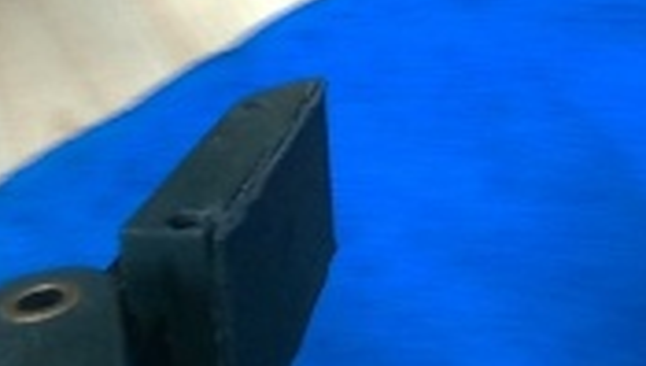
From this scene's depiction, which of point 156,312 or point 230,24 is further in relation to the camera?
point 230,24

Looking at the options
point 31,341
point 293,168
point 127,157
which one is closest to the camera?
point 31,341

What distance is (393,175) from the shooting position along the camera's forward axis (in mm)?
163

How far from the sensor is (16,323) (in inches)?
2.77

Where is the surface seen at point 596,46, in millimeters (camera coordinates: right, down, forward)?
(57, -28, 159)

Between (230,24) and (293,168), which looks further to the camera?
(230,24)

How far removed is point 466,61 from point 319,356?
6.5cm

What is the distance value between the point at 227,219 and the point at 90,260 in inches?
4.22

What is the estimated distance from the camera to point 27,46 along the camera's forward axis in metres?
0.206

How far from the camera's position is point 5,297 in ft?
0.244

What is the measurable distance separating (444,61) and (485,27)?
0.012m

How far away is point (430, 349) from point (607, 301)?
0.033 metres

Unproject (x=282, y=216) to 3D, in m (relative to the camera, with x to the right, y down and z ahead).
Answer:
(-0.004, 0.003, 0.085)

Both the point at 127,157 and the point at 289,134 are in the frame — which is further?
the point at 127,157

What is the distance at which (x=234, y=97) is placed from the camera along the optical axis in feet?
0.592

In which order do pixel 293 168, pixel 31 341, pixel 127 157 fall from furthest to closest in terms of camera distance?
pixel 127 157
pixel 293 168
pixel 31 341

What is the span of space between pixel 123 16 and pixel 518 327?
0.390ft

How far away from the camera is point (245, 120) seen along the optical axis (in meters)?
0.092

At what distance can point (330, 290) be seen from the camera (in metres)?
0.159

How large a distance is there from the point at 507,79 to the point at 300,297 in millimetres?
88

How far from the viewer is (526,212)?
15.1cm

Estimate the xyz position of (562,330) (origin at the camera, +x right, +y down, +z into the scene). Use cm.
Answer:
(4.2, 2.6, 14.1)

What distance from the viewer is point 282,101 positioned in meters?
0.096
